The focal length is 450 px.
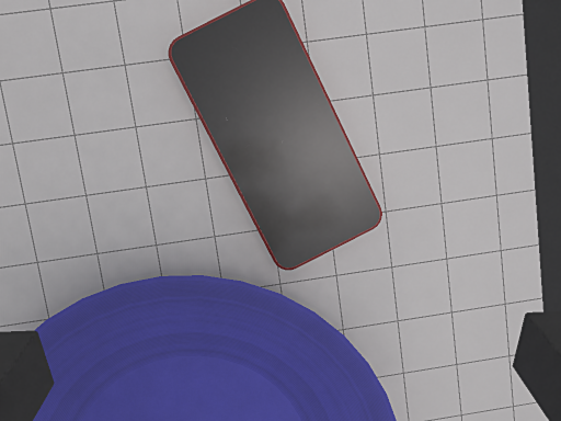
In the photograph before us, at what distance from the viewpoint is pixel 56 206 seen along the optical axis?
0.26 metres

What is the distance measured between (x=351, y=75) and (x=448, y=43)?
6.0 centimetres

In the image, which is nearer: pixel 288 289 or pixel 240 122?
pixel 240 122

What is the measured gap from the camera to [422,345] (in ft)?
0.92

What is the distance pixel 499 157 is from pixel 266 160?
141 millimetres

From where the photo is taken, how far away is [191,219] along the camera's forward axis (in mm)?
263

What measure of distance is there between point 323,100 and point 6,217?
0.637 ft

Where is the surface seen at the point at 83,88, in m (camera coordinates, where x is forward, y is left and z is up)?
(0.251, 0.111, 0.069)

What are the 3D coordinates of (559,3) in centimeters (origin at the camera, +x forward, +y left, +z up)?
(91.4, -57.1, 42.3)

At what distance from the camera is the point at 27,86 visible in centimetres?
24.9

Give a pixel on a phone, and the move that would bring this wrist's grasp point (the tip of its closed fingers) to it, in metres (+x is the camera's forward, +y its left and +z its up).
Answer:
[276, 132], offset (0.152, 0.003, 0.076)

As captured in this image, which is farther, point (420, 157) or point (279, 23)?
point (420, 157)

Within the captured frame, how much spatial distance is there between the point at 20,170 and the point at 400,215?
0.732ft

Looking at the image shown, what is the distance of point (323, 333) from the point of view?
256mm

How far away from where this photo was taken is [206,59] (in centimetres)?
24.6

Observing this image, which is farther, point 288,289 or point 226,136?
point 288,289

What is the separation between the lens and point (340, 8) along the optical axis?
255mm

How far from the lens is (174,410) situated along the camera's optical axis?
27.2 centimetres
